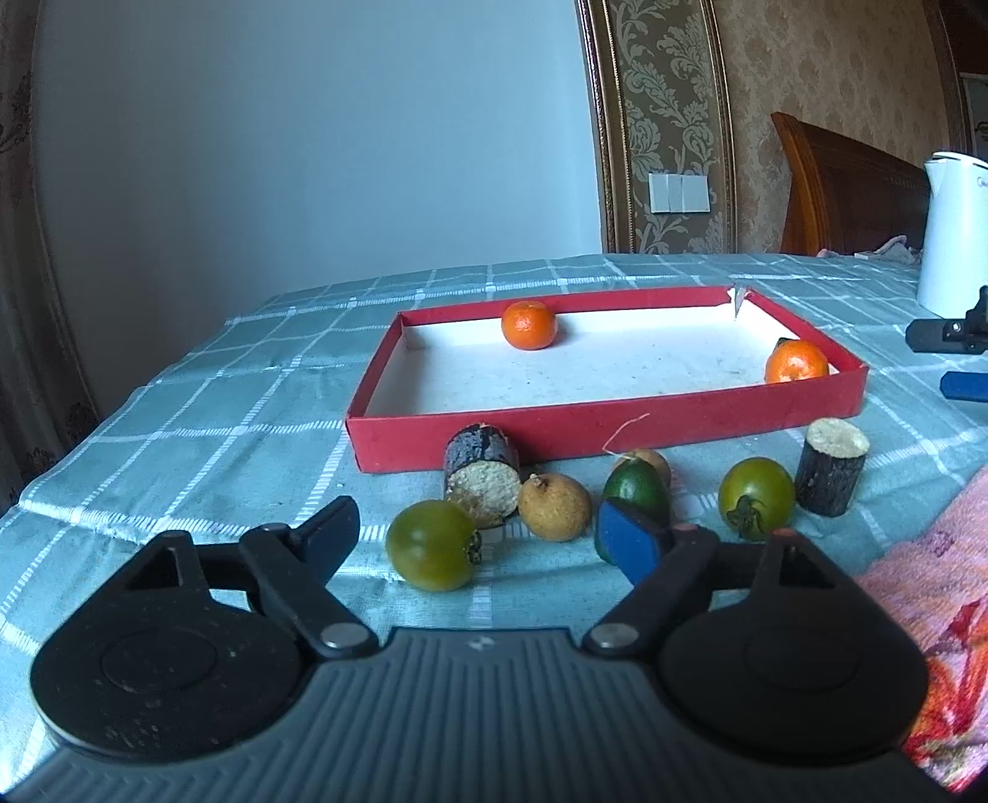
[INFO] the small orange seen at x=530, y=327 width across (inches): 1.7
[INFO] nearest to cam (the green tomato seen at x=430, y=542|the small orange seen at x=530, y=327): green tomato
